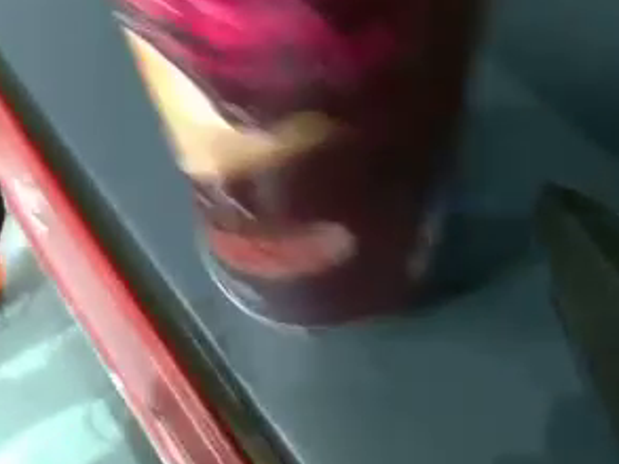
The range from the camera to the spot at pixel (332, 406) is 194 mm.
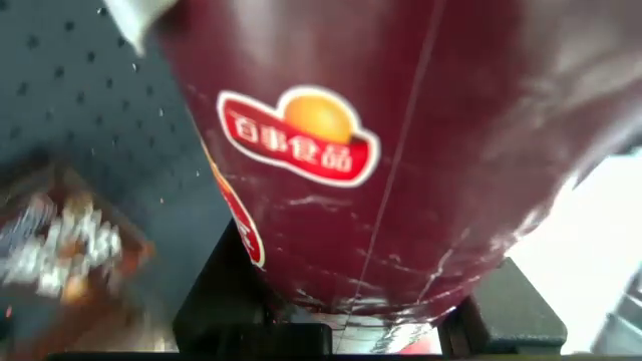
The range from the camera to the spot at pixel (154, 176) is 349 mm.
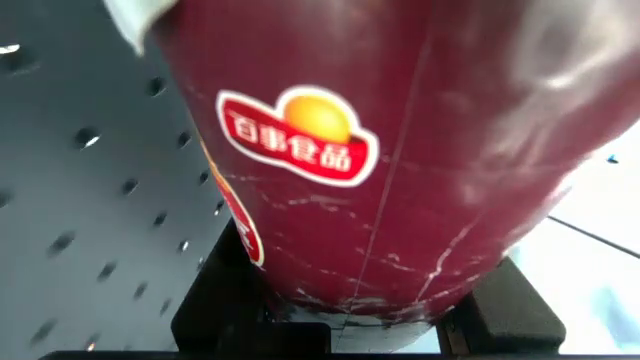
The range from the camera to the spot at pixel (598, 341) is 233 mm.
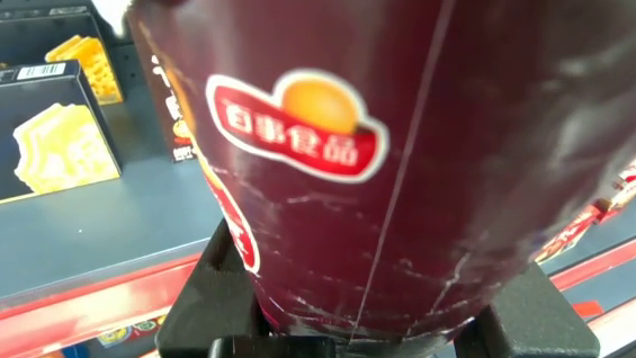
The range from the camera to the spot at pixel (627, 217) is 802 mm.
